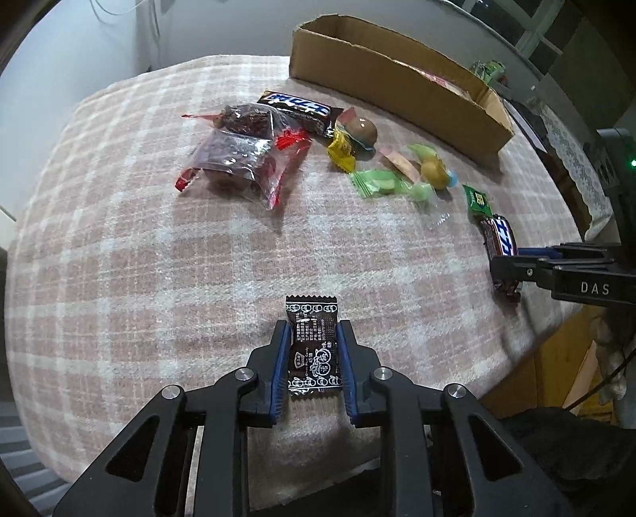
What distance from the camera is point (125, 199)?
132 millimetres

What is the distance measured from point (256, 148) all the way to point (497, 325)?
0.704ft

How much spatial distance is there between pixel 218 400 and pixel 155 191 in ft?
0.474

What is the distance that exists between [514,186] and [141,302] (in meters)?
0.397

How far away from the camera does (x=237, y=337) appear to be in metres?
0.118

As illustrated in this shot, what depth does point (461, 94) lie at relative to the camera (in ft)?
0.662

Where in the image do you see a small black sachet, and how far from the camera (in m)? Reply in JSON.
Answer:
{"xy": [313, 346], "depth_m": 0.117}

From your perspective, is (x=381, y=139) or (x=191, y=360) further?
(x=381, y=139)

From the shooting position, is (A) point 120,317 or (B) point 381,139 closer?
(A) point 120,317

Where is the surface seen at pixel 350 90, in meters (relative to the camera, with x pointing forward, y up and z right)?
(0.206, 0.182, 0.038)

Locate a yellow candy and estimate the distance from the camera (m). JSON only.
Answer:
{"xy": [341, 153], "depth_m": 0.165}

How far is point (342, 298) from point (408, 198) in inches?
3.83

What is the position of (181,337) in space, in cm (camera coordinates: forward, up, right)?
(11.2, -3.9, -7.0)

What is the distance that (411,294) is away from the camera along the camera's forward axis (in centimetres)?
14.4

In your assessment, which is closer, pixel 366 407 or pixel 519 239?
pixel 366 407

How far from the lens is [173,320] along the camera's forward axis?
11.4 cm

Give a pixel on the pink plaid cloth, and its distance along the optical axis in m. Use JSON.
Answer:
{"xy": [139, 238], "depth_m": 0.125}

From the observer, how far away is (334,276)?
139 mm

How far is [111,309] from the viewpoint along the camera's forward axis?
107 mm

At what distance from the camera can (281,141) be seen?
139 mm
